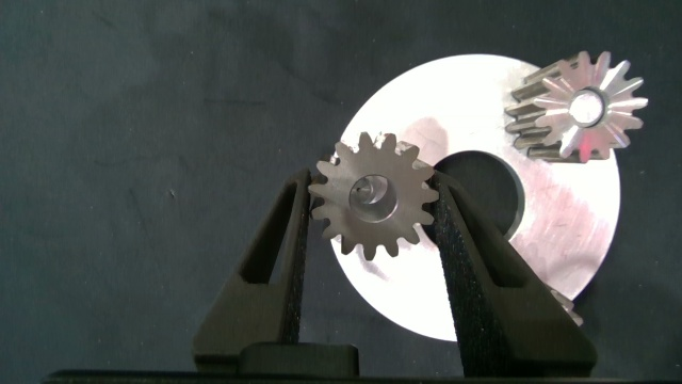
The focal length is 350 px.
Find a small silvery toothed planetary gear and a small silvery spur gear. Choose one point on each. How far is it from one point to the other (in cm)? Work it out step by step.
Small silvery toothed planetary gear: pixel (571, 112), depth: about 13.1 cm
Small silvery spur gear: pixel (375, 192), depth: about 11.9 cm
Difference in the image plane: about 8.2 cm
Depth difference = 13.1 - 11.9 = 1.2 cm
Straight-line distance = sqrt(difference in the image plane^2 + depth difference^2) = sqrt(8.2^2 + 1.2^2) = 8.3 cm
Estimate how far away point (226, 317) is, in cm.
7.0
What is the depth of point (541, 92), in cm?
13.6
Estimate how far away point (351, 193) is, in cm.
11.9
